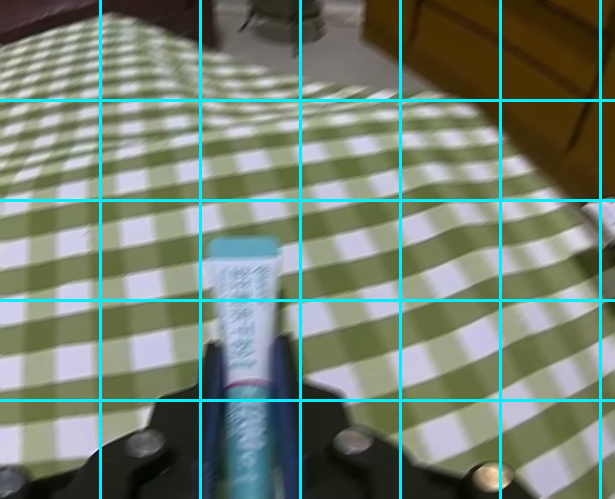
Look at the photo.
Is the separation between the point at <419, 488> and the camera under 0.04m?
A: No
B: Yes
A: No
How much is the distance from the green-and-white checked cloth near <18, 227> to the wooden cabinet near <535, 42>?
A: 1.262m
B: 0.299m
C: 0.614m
A: 1.262m
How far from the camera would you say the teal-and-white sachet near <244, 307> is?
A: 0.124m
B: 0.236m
A: 0.124m
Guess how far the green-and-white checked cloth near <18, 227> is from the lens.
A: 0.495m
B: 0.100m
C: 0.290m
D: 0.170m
D: 0.170m
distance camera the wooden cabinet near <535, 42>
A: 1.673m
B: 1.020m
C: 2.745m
B: 1.020m
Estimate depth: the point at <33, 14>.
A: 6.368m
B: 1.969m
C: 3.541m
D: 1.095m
D: 1.095m
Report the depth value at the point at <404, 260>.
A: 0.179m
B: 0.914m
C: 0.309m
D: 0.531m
A: 0.179m
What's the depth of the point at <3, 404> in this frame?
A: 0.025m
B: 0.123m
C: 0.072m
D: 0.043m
B: 0.123m
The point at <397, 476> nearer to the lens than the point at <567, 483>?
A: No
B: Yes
B: Yes
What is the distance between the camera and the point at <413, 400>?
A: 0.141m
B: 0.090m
A: 0.141m
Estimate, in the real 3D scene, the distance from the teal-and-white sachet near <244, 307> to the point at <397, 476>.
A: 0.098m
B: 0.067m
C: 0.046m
B: 0.067m
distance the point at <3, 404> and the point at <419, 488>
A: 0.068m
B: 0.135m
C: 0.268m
B: 0.135m
